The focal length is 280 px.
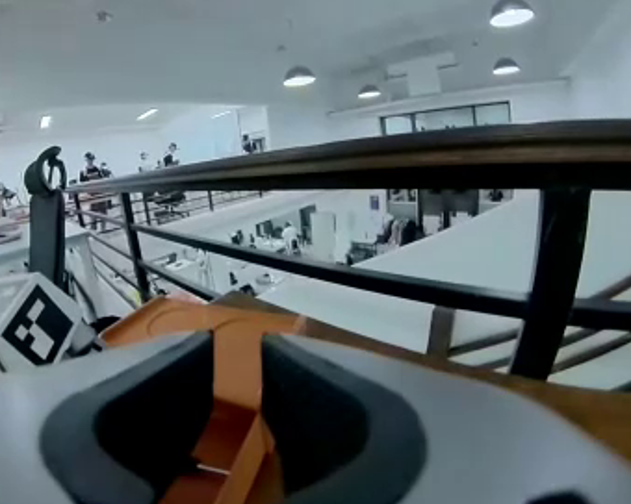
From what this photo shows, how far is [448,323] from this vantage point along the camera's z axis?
177.7 cm

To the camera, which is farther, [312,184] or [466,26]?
[466,26]

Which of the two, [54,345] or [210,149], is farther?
[210,149]

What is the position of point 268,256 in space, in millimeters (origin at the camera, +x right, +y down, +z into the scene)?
(-107, 12, 637)

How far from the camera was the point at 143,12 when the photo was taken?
197.3 cm

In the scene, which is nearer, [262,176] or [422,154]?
[422,154]

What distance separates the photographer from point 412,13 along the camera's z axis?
312.9 centimetres

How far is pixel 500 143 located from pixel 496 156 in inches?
0.59

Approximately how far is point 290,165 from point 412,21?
456.0 cm

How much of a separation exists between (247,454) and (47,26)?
3956 millimetres

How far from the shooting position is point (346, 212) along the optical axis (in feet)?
20.989

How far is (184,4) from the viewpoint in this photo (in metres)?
2.116

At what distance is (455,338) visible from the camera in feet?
6.187

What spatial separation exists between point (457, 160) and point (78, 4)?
360.1 cm

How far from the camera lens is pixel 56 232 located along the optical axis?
0.585 metres

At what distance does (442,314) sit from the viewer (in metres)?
1.761

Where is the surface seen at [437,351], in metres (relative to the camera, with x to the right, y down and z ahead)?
(0.800, 0.654, 1.843)

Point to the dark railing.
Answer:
(553, 156)
